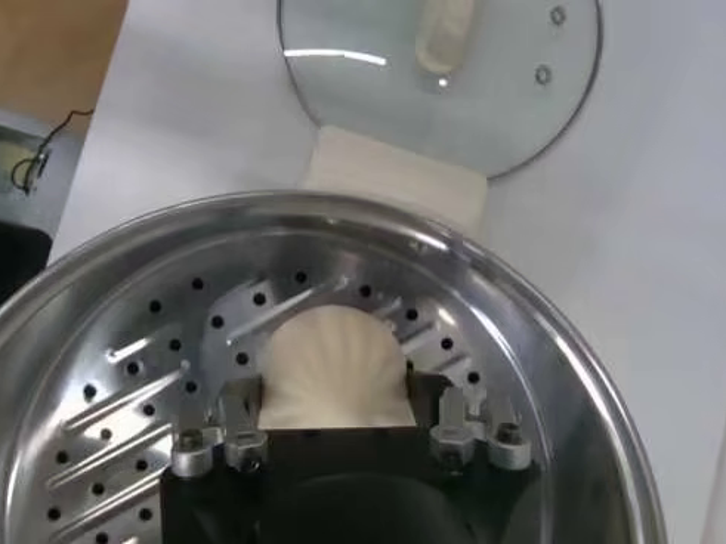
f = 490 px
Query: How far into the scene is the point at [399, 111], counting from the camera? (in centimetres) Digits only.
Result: 42.6
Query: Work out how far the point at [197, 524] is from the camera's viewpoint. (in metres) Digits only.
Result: 0.125
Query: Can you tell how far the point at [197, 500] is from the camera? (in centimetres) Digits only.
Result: 13.2
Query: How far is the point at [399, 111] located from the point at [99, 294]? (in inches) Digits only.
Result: 11.6
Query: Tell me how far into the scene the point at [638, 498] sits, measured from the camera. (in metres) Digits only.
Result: 0.192
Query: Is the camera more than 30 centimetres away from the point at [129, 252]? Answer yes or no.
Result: no
